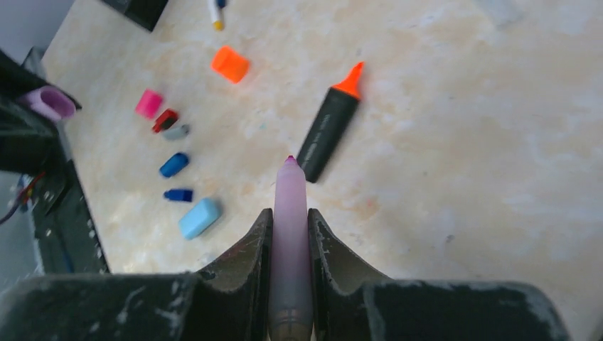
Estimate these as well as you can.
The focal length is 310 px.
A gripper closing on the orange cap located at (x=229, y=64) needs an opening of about 0.03 metres.
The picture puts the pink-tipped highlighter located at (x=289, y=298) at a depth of 0.09 metres.
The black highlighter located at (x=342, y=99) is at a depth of 0.23 metres.
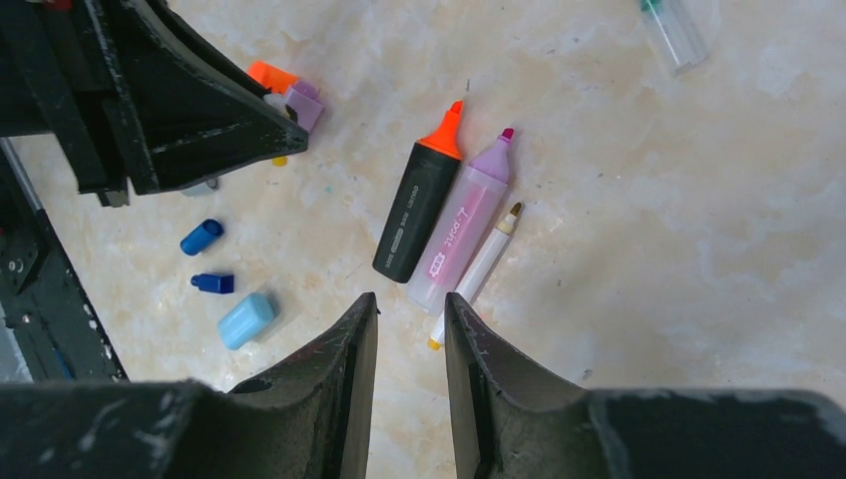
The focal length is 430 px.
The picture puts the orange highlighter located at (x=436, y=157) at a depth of 0.22 metres.
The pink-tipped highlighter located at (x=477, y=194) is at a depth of 0.21 metres.
